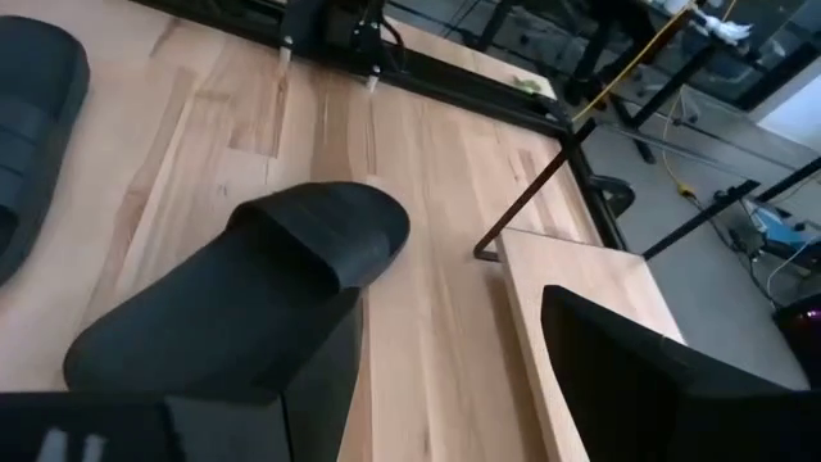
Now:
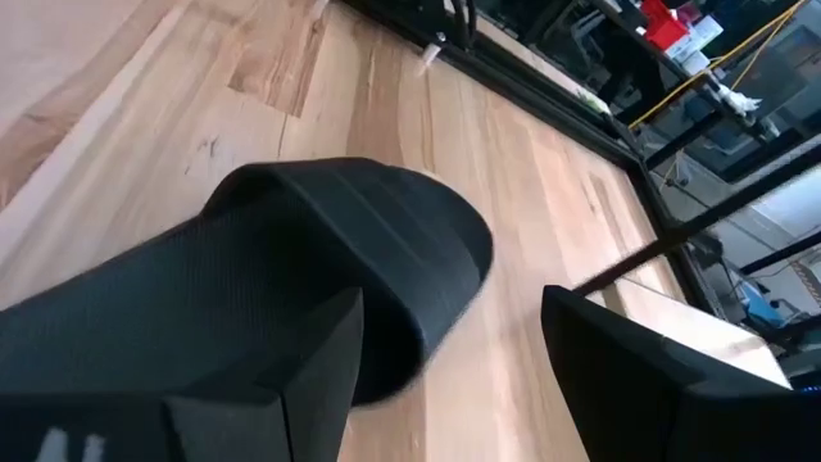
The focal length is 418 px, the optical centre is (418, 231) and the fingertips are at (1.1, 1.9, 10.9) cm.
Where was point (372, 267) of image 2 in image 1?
[321, 256]
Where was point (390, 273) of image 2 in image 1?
[332, 258]
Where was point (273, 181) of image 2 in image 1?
[258, 210]
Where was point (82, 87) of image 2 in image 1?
[148, 170]
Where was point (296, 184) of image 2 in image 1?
[271, 212]
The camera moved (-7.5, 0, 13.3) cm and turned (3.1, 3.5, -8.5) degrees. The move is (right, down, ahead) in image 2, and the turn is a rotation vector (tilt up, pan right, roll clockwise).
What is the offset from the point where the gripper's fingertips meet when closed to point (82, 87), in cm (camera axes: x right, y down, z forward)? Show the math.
Same point in image 1: (148, 170)
Lens distortion: small
Corrected for the turn = (148, 170) rotated by (-3.1, -3.5, 8.5) degrees = (124, 148)
Parallax in y = 148 - 87 = 61 px
Pixels from centre = 148 - 231 = -83 px
Depth = (focal length * move down - pixels from centre * move ahead) / parallax = (418 * 0 - (-83) * 13.3) / 61 = (0 - (-1103.9)) / 61 = 1103.9 / 61 = 18.1 cm
Right of the camera: about -14.8 cm
Down from the camera: about -6.3 cm
Offset = (right, down, depth) - fingertips = (-14.8, -6.3, 18.1) - (1.1, 1.9, 10.9) = (-15.9, -8.2, 7.2) cm
Between the fingers? no
